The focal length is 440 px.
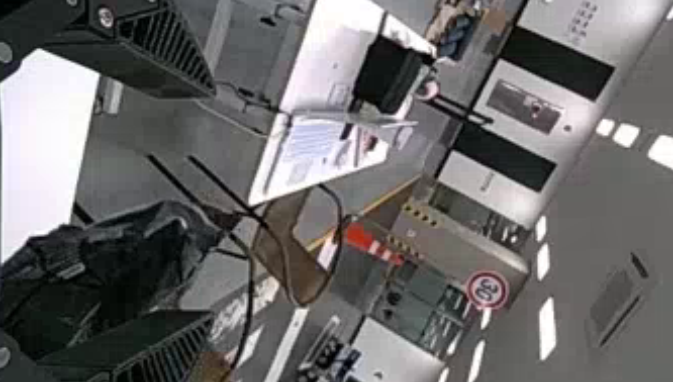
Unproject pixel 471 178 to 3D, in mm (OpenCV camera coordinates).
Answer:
(3217, -286, 10197)

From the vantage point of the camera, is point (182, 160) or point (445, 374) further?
point (445, 374)

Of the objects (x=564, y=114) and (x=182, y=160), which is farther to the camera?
(x=564, y=114)

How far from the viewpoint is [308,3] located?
89.73 inches

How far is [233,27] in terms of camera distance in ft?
6.13

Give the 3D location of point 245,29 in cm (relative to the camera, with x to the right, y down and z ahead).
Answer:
(-38.6, -69.3, 192.4)

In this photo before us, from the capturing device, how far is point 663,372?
2532mm

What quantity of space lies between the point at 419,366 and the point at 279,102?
34.633ft

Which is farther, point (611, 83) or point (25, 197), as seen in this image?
point (611, 83)

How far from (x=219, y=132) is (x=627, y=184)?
5096 millimetres

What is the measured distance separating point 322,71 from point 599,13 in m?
9.72

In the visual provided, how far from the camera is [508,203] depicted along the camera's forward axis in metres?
9.93

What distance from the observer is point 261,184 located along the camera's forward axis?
3.838 feet

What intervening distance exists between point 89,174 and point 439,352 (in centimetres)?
1072.3

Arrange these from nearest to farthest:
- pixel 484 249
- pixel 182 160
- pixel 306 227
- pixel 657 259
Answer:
pixel 182 160 → pixel 657 259 → pixel 306 227 → pixel 484 249

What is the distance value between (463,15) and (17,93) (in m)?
5.17

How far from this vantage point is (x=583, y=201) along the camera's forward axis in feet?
22.51

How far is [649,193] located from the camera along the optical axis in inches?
170.53

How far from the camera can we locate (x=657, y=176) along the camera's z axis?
14.241ft

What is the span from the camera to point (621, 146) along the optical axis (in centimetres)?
630.3

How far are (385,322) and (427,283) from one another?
1632mm

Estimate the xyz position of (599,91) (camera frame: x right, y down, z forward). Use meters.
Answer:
(5.498, -2.082, 8.797)

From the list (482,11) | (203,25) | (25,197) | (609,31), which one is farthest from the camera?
(609,31)
